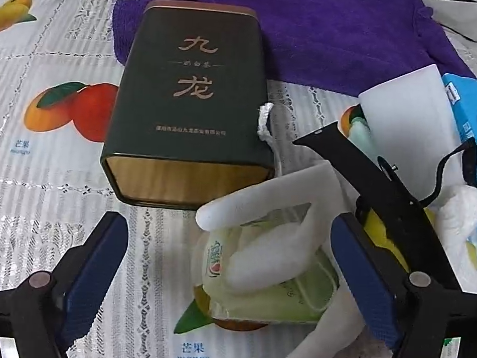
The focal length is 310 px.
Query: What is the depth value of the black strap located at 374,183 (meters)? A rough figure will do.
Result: 0.13 meters.
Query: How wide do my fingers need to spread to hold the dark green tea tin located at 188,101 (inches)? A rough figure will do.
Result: 3 inches.
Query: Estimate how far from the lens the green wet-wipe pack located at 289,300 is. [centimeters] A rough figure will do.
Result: 13 centimeters.
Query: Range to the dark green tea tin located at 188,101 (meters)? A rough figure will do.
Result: 0.14 meters.
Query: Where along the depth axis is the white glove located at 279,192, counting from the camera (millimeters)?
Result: 131 millimeters.
